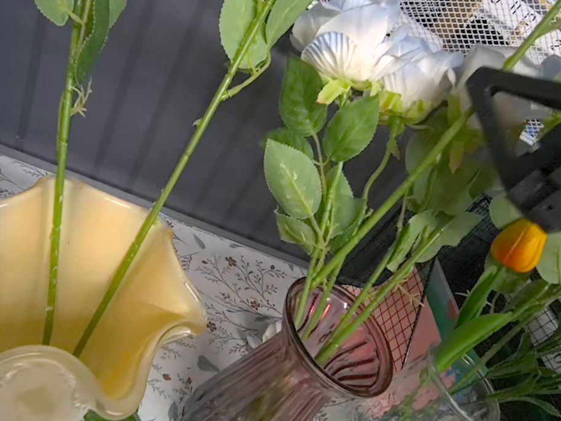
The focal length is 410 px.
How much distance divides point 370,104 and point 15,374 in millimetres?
274

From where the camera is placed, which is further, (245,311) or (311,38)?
(245,311)

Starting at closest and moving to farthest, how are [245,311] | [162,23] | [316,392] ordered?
[316,392] < [162,23] < [245,311]

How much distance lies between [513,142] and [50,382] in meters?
0.30

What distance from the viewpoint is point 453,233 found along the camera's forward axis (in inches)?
14.41

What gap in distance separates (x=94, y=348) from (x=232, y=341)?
0.27 meters

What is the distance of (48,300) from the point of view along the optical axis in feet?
0.89

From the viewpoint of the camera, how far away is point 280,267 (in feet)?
2.28

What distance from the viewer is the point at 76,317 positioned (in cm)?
29.0

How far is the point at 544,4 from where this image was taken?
476 mm

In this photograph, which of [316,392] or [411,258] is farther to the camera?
[411,258]

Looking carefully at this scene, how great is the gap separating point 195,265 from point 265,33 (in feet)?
1.24

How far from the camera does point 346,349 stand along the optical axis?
0.36 meters

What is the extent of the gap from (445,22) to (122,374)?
44.5 cm

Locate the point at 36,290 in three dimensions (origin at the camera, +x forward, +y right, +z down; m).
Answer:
(0.261, -0.167, 0.051)

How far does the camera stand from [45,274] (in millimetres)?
266

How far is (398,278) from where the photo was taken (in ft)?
1.15

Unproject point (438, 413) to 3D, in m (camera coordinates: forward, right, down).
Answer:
(0.391, 0.135, 0.169)

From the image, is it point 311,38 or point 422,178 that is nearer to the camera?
point 311,38

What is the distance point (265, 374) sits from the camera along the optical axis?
1.112ft

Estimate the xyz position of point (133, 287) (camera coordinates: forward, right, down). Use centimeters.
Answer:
(27.6, -10.4, 5.1)

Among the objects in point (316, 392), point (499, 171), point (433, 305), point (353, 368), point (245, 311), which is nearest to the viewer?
point (499, 171)

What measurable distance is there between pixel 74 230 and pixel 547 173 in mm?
280
